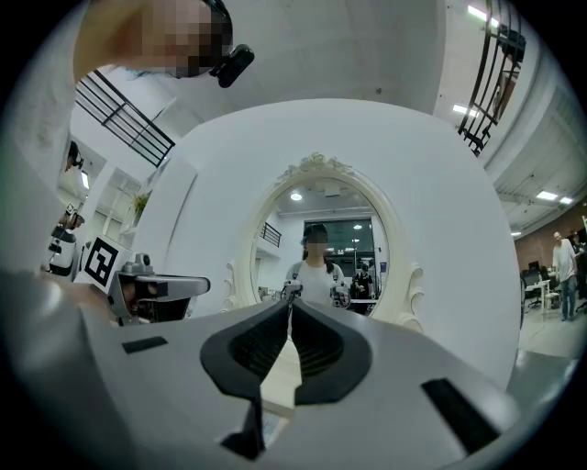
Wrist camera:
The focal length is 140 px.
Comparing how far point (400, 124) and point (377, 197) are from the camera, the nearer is point (377, 197).
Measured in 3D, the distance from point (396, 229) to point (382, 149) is 36 centimetres.
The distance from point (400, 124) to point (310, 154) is 55 centimetres.
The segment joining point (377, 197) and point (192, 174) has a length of 125 centimetres.
